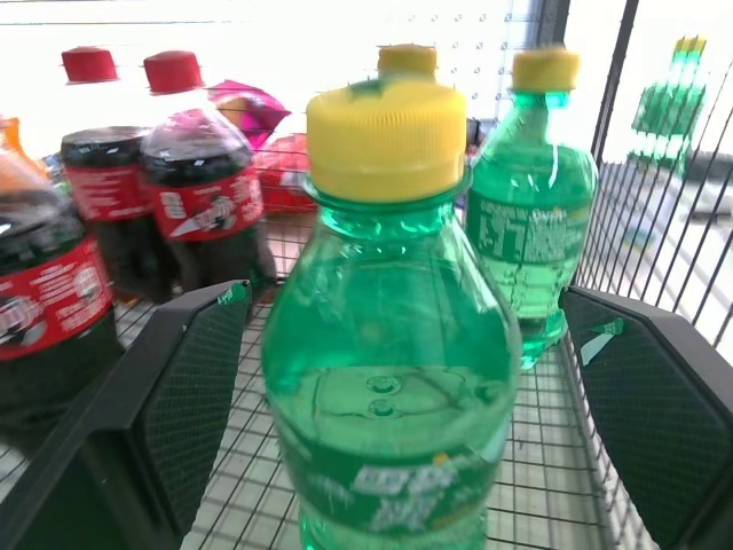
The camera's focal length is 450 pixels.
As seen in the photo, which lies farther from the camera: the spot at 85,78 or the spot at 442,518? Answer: I think the spot at 85,78.
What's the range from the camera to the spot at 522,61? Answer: Estimated at 19.9 cm.
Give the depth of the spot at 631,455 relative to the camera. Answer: Somewhere near 7.4 cm.
